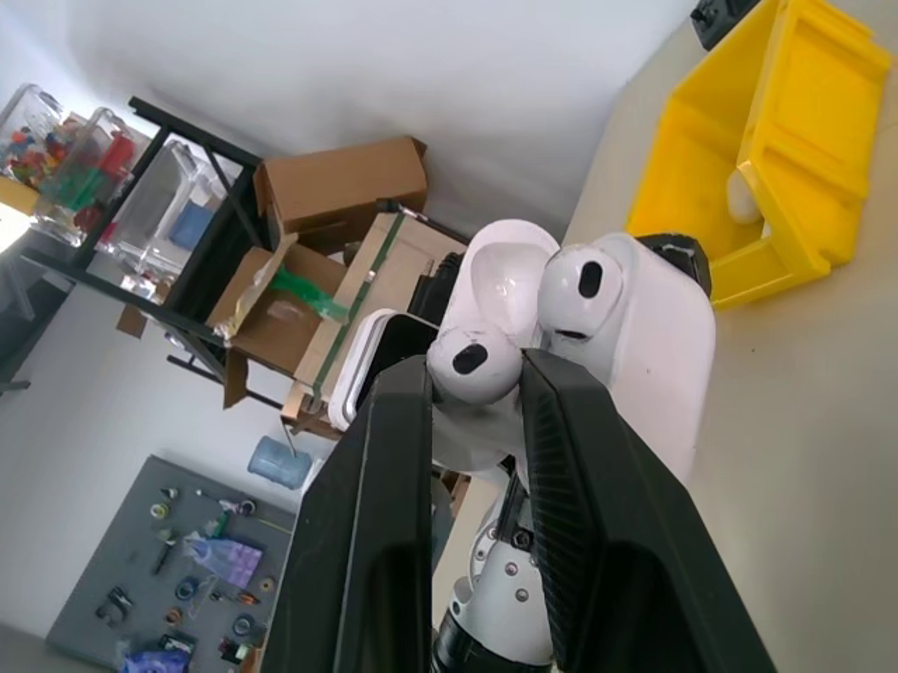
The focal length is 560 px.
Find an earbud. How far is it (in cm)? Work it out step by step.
Location: (476, 362)
Edges: (428, 363), (521, 363)
Size in pixels = 521 - 428 = 93 px
True size ≈ 1.6 cm
Distance from the camera = focal length · true size / size in pixels = 560 · 1.6 / 93 = 9.6 cm
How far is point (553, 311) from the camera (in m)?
0.12
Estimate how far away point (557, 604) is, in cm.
7.1
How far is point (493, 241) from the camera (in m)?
0.14
